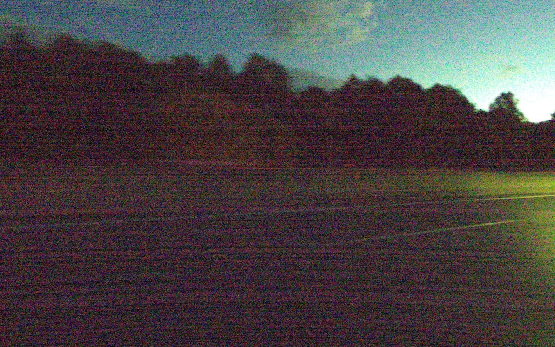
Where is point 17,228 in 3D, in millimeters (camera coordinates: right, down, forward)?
(-5152, 1040, 6902)

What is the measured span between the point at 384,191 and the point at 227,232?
8.68 metres

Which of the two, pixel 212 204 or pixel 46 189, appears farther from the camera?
pixel 212 204

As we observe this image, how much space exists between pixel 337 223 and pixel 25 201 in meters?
7.31

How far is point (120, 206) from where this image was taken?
895 centimetres

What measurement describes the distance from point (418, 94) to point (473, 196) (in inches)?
2658

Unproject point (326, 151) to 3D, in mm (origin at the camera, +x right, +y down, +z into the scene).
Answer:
(9509, -4065, 66728)

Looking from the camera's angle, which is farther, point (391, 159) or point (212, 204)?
point (391, 159)

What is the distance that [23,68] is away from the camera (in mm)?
51272

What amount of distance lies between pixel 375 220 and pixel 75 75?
55194mm

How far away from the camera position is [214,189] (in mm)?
10376

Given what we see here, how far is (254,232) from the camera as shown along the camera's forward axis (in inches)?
284

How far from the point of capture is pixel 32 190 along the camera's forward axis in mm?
8115

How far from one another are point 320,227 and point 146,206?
184 inches

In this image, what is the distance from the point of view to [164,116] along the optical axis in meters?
33.2

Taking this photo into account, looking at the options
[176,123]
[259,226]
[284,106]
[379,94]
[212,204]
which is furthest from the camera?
[379,94]

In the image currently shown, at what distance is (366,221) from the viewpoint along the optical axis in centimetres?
888

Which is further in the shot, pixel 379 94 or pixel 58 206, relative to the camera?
pixel 379 94

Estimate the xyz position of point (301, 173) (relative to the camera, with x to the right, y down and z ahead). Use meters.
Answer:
(0.84, 0.01, 11.97)

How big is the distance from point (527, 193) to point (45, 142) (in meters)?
54.0

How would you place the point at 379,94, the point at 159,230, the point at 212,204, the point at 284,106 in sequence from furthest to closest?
1. the point at 379,94
2. the point at 284,106
3. the point at 212,204
4. the point at 159,230

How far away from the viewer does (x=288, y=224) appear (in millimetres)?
8238

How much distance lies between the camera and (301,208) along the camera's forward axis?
35.4ft
